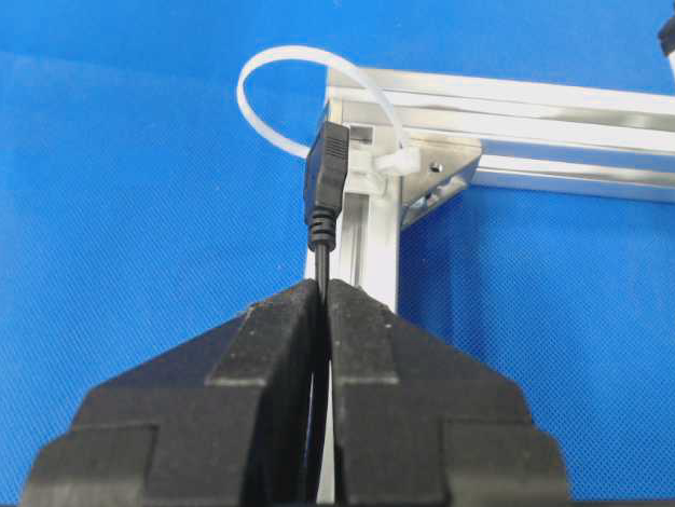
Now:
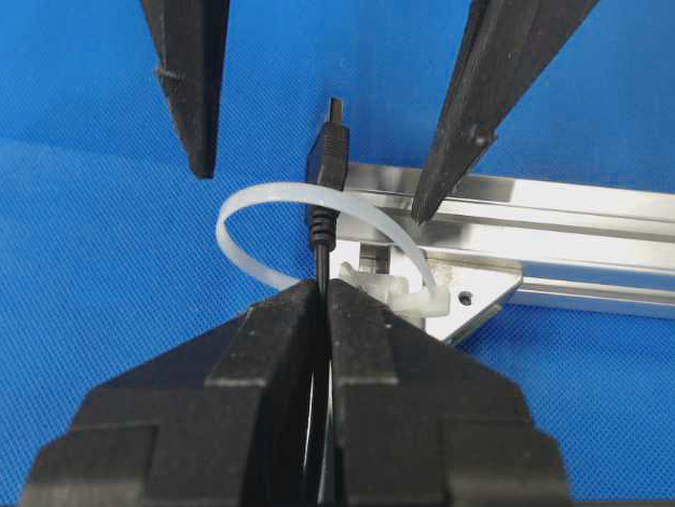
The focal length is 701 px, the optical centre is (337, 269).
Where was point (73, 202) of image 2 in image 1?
[110, 106]
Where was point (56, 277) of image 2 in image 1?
[99, 163]
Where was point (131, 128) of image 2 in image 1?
[156, 49]
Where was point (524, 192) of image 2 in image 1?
[485, 87]
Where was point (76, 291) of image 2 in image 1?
[115, 174]
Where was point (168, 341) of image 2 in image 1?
[193, 212]
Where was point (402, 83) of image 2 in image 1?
[388, 14]
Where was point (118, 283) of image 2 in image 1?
[149, 168]
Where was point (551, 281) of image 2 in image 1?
[507, 159]
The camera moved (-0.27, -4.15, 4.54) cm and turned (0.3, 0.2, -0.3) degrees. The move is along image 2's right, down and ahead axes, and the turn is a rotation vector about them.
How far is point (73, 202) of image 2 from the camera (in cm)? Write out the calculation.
Match in image 1: (110, 106)
Lens distortion: small
Corrected for the turn = (110, 106) rotated by (-0.3, -0.2, 0.3) degrees = (108, 108)
Shift in y = 108 - 202 = -94 px
Pixels from centre = 108 - 269 = -161 px
Depth = (focal length * move down - pixels from centre * move ahead) / shift = (701 * (-4.15) - (-161) * 4.54) / (-94) = (-2909.15 - (-730.94)) / (-94) = -2178.21 / (-94) = 23.2 cm
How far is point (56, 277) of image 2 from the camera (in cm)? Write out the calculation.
Match in image 1: (99, 163)
Lens distortion: small
Corrected for the turn = (99, 163) rotated by (-0.3, -0.2, 0.3) degrees = (97, 165)
Shift in y = 165 - 277 = -112 px
Pixels from centre = 165 - 269 = -104 px
Depth = (focal length * move down - pixels from centre * move ahead) / shift = (701 * (-4.15) - (-104) * 4.54) / (-112) = (-2909.15 - (-472.16)) / (-112) = -2436.99 / (-112) = 21.8 cm
